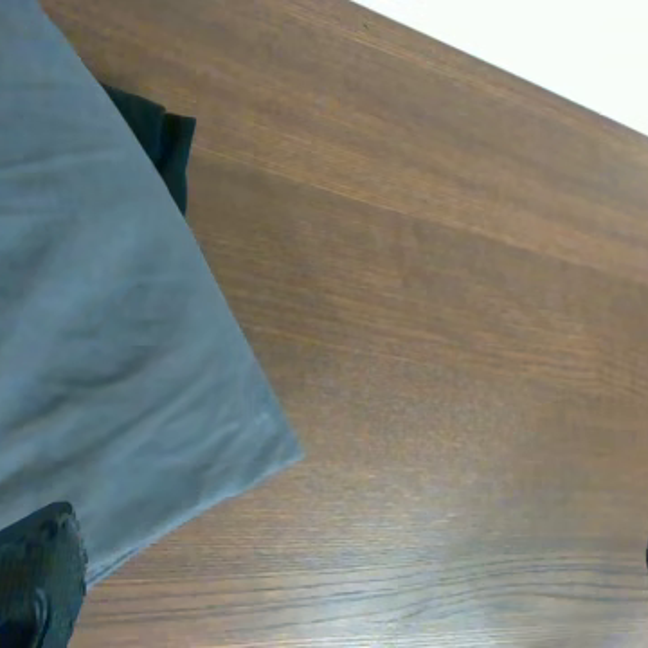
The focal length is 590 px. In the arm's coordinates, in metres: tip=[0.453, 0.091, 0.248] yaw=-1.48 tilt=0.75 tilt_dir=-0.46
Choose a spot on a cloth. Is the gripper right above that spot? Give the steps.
Cloth: pixel (27, 371)
Spot straight below the gripper: (187, 462)
Gap right in the image ~ -0.063 m
Gap up in the image ~ 0.036 m
Image right, in the arm's axes = (cos(yaw), sin(yaw)) = (cos(-1.48), sin(-1.48)) = (0.091, -0.996)
Image up, in the arm's axes = (-sin(yaw), cos(yaw)) = (0.996, 0.091)
Move = gap right * image right + gap up * image up = -0.063 * (0.091, -0.996) + 0.036 * (0.996, 0.091) = (0.030, 0.066) m
Target = tip + move = (0.453, 0.091) + (0.030, 0.066) = (0.483, 0.157) m
Length of the move = sqrt(0.030**2 + 0.066**2) = 0.072 m
Lined up (within 0.02 m)? 0.072 >= 0.02, so no
